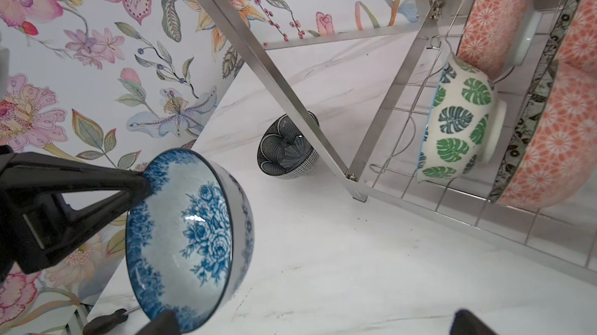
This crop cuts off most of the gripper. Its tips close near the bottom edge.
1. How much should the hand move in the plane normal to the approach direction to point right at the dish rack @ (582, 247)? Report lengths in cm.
23.7 cm to the right; 7.9 cm down
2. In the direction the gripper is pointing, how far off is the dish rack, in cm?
12.9 cm
